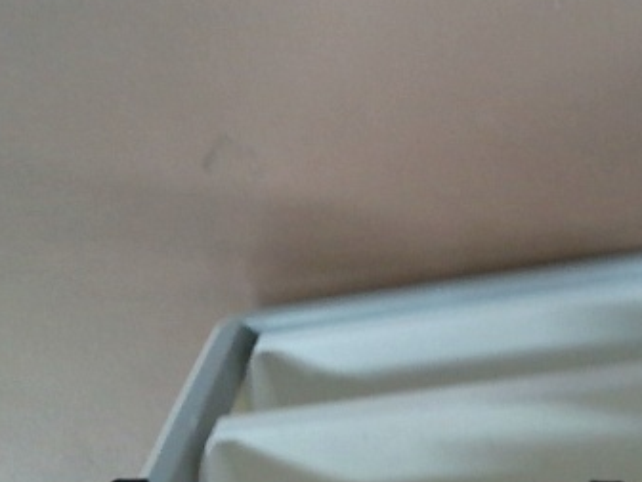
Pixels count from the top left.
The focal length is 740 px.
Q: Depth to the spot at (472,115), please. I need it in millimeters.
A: About 305 millimeters
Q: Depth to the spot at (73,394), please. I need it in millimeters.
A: About 411 millimeters
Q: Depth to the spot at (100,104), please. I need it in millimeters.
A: About 332 millimeters
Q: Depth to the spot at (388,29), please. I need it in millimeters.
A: About 296 millimeters
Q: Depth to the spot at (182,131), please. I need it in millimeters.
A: About 331 millimeters
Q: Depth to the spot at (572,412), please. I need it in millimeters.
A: About 253 millimeters
